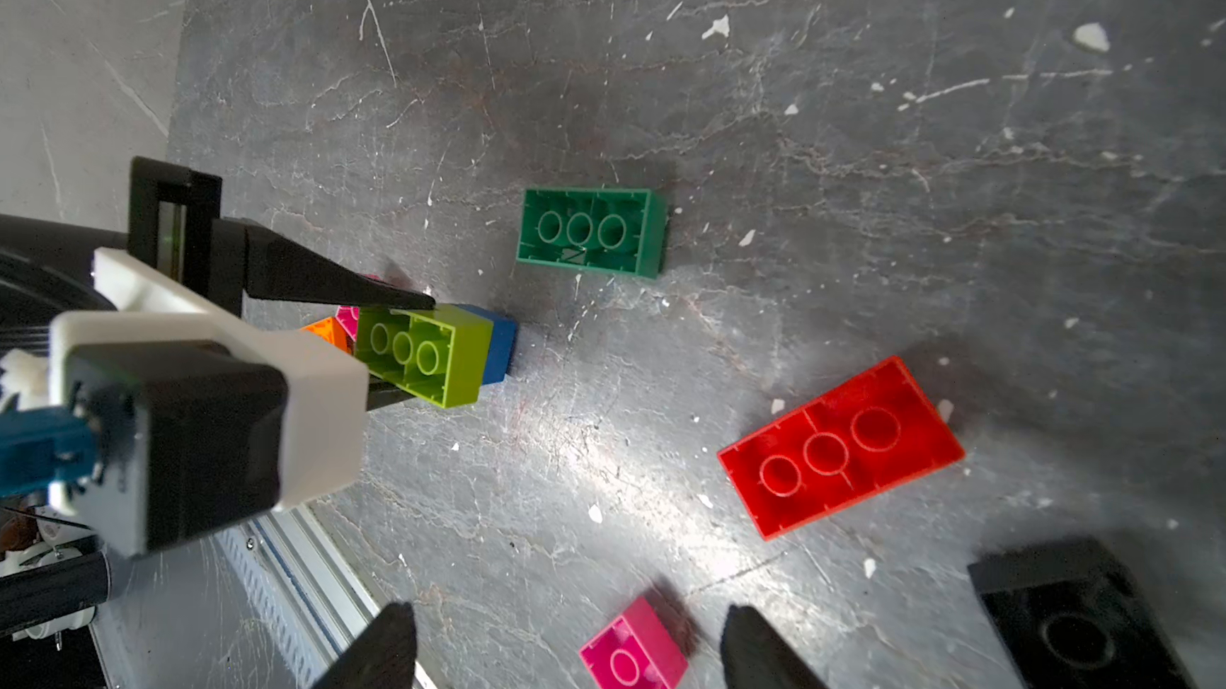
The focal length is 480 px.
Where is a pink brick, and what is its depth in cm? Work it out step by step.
Position in the image: (635, 661)
Edges: (598, 684), (670, 636)
Apparent span = √((670 - 598)² + (684 - 636)²) = 87 px
Physical span ≈ 3.8 cm
Depth = focal length × physical span / apparent span = 480 × 3.8 / 87 = 21.0 cm
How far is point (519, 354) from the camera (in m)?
0.258
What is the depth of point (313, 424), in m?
0.106
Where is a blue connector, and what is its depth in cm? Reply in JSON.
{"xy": [17, 451], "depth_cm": 8.0}
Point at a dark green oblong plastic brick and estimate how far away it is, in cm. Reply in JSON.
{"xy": [588, 230], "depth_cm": 21.6}
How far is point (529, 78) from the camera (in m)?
0.249
